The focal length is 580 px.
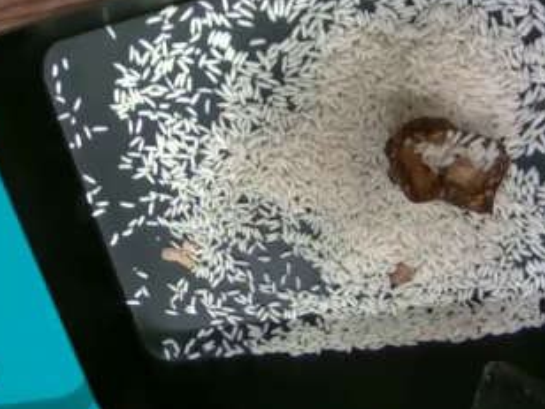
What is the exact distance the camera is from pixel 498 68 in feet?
0.714

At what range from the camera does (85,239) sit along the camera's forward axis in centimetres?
25.8

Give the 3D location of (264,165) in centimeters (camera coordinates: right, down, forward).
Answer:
(-0.4, -1.6, 24.1)

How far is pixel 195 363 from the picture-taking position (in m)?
0.289

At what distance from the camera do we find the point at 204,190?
0.248 m

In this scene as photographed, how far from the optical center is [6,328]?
0.961 feet

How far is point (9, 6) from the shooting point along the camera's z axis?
226 mm

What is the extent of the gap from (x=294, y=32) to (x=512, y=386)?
0.521ft

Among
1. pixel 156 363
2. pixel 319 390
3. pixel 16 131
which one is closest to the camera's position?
pixel 16 131

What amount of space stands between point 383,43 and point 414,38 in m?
0.011

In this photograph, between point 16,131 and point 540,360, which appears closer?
point 16,131

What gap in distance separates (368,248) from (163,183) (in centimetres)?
9.2

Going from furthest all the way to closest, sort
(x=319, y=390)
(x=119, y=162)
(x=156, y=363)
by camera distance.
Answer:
(x=156, y=363), (x=319, y=390), (x=119, y=162)

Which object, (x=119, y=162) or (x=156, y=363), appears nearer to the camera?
(x=119, y=162)

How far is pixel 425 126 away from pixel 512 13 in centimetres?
4.9

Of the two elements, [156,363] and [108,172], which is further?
[156,363]

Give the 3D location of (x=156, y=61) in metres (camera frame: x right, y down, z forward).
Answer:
(-0.047, -0.058, 0.227)

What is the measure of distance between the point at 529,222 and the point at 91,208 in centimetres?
18.5

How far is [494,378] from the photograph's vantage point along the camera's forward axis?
0.313ft

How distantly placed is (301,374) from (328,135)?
0.115 meters

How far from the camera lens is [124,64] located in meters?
0.228

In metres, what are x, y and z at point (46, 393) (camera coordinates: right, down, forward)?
(-0.126, 0.105, 0.309)

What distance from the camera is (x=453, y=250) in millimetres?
250
